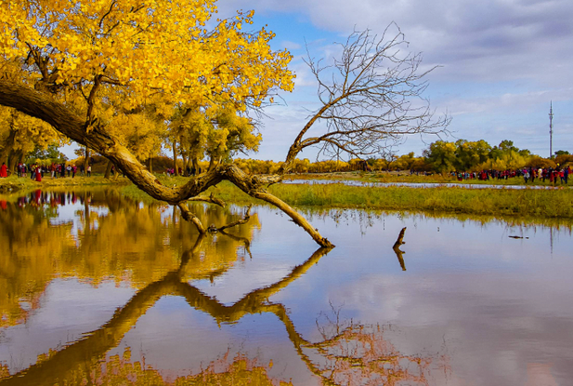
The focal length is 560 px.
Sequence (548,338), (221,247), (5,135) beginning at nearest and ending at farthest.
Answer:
(548,338)
(221,247)
(5,135)

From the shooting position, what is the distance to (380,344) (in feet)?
22.4

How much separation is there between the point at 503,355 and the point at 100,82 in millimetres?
10346

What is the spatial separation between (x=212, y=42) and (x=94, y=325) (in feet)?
27.8

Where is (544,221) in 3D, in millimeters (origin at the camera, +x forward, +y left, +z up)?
(19549, -8898, -954)

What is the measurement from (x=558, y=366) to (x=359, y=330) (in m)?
2.29

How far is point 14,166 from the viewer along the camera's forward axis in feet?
171

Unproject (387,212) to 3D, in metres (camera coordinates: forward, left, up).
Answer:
(23.30, -4.18, -0.77)

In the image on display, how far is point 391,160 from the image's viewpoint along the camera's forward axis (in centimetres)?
1297

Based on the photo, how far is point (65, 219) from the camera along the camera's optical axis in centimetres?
1971

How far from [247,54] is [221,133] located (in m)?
39.5

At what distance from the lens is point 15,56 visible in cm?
1204

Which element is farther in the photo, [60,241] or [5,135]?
[5,135]

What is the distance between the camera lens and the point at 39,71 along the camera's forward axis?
15284mm

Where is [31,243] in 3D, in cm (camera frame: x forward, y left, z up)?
(1394, 641, -124)

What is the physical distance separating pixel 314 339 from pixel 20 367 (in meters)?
3.31

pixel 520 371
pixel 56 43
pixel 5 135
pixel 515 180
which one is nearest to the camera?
pixel 520 371

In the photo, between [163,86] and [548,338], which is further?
[163,86]

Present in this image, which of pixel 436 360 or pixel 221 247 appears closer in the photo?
pixel 436 360

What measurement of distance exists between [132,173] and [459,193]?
17.8 metres

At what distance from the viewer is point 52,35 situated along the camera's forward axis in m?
12.8

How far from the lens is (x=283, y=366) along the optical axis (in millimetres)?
6115

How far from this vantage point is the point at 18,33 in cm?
1205
